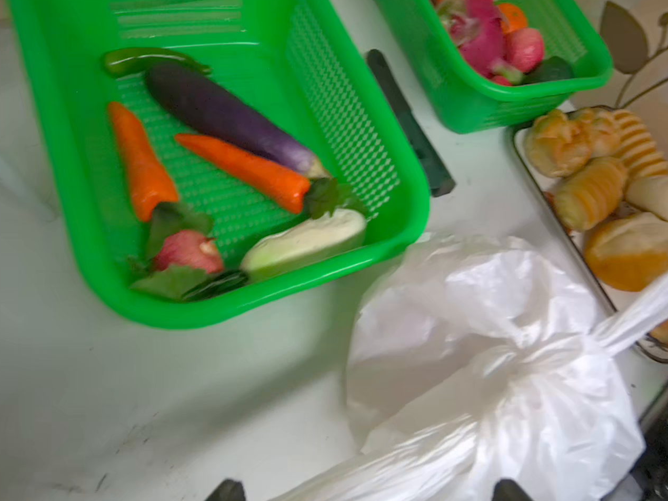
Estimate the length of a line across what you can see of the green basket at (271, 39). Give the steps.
Actual span ≈ 26.4 cm
Edge pixels: (53, 168), (377, 85)
Span in the image = √((377 - 53)² + (168 - 85)²) = 334 px
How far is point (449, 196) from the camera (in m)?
0.446
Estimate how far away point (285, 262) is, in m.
0.300
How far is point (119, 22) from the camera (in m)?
0.365
